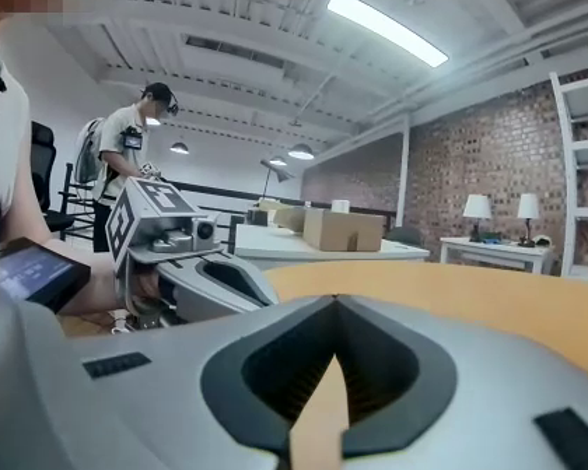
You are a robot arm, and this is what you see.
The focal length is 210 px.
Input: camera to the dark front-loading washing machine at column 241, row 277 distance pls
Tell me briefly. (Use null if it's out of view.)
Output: null
Input: Could you figure out which of pixel column 184, row 162 and pixel column 441, row 13 is farther away? Tell me briefly.
Output: The more distant is pixel column 184, row 162.
Input: Tell me the distance between the camera and the cardboard box at column 340, row 231. Tell me briefly. (Use null if it's out of view.)
Output: About 0.67 meters from the camera.
